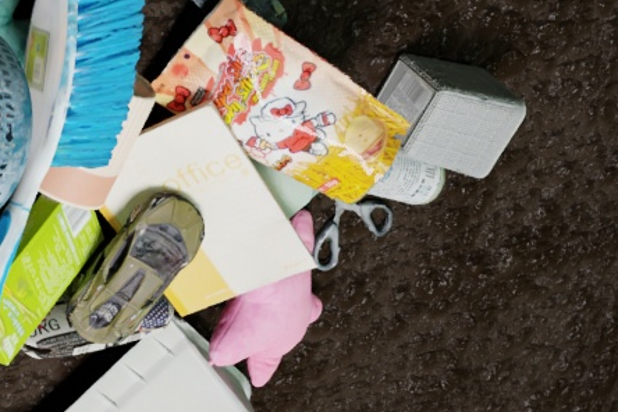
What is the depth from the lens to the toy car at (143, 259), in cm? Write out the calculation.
Edge pixels: (187, 198), (81, 338)
Physical span across the line of sight ≈ 15.6 cm
Apparent span = √((187 − 81)² + (338 − 198)²) = 176 px
Focal length ≈ 1280 px
Depth = focal length × physical span ÷ apparent span = 1280 × 15.6 ÷ 176 = 113.5 cm
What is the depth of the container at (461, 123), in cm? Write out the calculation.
Edge pixels: (378, 94), (515, 134)
Physical span across the line of sight ≈ 14.0 cm
Apparent span = √((515 − 378)² + (134 − 94)²) = 143 px
Depth = focal length × physical span ÷ apparent span = 1280 × 14.0 ÷ 143 = 125.3 cm
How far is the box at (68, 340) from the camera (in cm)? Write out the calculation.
Edge pixels: (34, 330), (168, 323)
Physical span across the line of sight ≈ 12.6 cm
Apparent span = √((168 − 34)² + (330 − 323)²) = 134 px
Depth = focal length × physical span ÷ apparent span = 1280 × 12.6 ÷ 134 = 120.4 cm
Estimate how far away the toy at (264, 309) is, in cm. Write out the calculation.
Edge pixels: (314, 227), (210, 362)
Physical span across the line of sight ≈ 17.3 cm
Apparent span = √((314 − 210)² + (362 − 227)²) = 170 px
Depth = focal length × physical span ÷ apparent span = 1280 × 17.3 ÷ 170 = 130.3 cm
